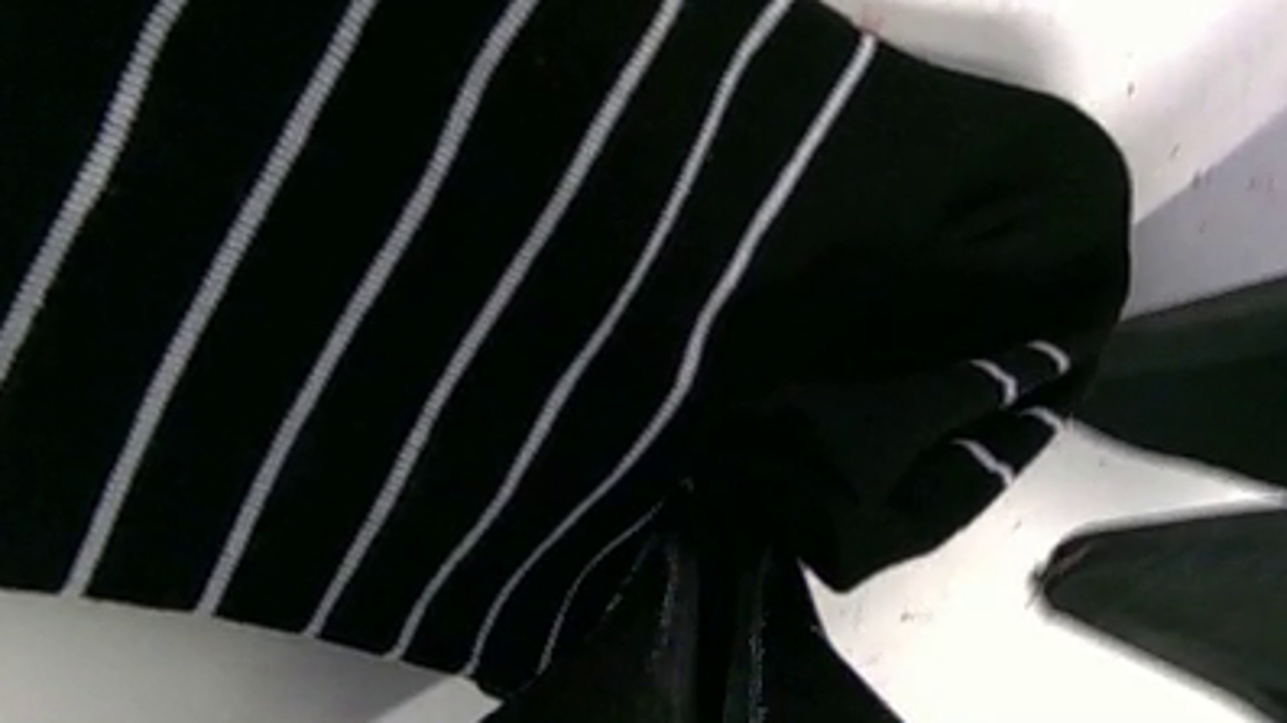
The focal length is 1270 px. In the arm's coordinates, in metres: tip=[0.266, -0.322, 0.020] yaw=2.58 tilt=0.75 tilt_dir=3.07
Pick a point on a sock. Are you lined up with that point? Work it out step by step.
Sock: at (303, 192)
Spot straight below the gripper: (701, 535)
Offset right in the image: about -0.040 m
Offset up in the image: about 0.054 m
Image right, in the arm's axes = (cos(yaw), sin(yaw)) = (cos(2.58), sin(2.58)) = (-0.846, 0.533)
Image up, in the arm's axes = (-sin(yaw), cos(yaw)) = (-0.533, -0.846)
Move = offset right * image right + offset up * image up = -0.040 * (-0.846, 0.533) + 0.054 * (-0.533, -0.846) = (0.005, -0.067) m
Goal = tip + move = (0.266, -0.322) + (0.005, -0.067) = (0.271, -0.389) m
Distance to move = sqrt(0.005^2 + (-0.067)^2) = 0.067 m
Lined up (within 0.02 m)? 0.067 >= 0.02, so no
